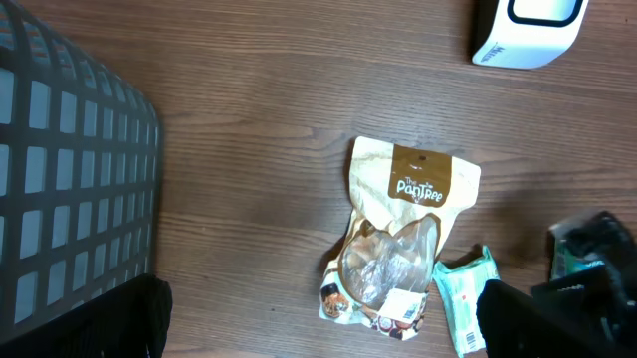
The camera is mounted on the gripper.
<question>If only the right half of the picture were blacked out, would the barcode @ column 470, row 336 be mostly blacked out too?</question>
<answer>Yes.</answer>
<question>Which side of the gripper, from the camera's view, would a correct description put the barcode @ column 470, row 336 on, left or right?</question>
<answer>Right.</answer>
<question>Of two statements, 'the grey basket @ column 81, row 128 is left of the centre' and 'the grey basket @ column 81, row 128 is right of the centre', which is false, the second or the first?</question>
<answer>The second.</answer>
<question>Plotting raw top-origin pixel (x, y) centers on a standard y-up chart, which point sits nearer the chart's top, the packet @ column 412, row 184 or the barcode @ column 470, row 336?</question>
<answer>The barcode.</answer>
